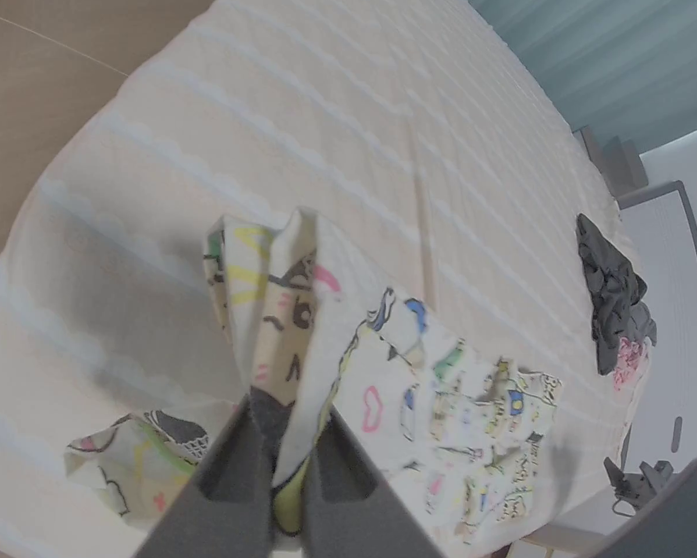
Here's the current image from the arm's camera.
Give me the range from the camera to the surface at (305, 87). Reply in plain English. In camera coordinates, the surface at (305, 87) has a depth of 28.5 cm.
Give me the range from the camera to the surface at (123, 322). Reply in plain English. In camera coordinates, the surface at (123, 322) has a depth of 16.5 cm.
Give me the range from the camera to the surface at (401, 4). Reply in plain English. In camera coordinates, the surface at (401, 4) has a depth of 46.9 cm.
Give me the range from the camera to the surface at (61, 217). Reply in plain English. In camera coordinates, the surface at (61, 217) has a depth of 14.5 cm.
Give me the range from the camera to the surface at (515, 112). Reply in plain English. In camera coordinates, the surface at (515, 112) has a depth of 68.3 cm.
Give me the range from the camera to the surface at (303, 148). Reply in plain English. In camera coordinates, the surface at (303, 148) has a depth of 27.1 cm.
